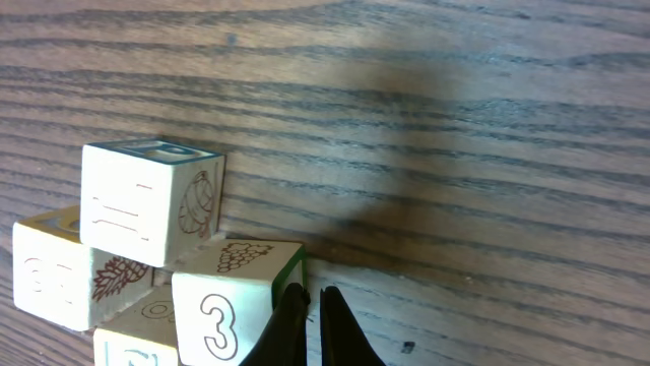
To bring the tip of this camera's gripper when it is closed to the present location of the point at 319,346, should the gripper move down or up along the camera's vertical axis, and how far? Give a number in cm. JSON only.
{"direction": "down", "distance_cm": 2.5}

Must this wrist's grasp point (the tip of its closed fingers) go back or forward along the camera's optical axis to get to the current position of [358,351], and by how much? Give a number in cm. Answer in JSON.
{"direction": "back", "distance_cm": 3.6}

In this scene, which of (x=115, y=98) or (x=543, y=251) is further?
(x=115, y=98)

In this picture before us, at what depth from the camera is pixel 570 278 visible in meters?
0.096

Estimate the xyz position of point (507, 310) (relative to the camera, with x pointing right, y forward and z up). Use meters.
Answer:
(0.057, 0.101, -0.040)

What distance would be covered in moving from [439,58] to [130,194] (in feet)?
0.312

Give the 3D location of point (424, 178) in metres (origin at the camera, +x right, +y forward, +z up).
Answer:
(0.031, 0.101, 0.001)

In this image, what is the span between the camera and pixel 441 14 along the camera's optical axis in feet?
0.304

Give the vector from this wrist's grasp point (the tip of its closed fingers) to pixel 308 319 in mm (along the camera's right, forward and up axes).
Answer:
(-5, 22, -14)

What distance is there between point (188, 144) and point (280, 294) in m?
0.064

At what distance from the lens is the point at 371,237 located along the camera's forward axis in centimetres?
10.8

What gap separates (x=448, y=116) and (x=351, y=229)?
0.150ft

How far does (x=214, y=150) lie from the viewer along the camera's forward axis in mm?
115

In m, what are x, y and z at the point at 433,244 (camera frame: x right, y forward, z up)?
(0.035, 0.103, -0.020)

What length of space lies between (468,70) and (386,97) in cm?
2.4

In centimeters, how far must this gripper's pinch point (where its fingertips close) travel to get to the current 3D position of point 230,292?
2.6

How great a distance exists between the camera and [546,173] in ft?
0.304

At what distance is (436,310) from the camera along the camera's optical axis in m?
0.106

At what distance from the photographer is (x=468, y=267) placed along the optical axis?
0.102m

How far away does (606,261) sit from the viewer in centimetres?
9.3

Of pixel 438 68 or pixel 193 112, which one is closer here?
pixel 438 68

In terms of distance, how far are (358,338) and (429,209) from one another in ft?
0.168

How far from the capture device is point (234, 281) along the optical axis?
8.7cm

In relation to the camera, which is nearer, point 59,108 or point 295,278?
point 295,278
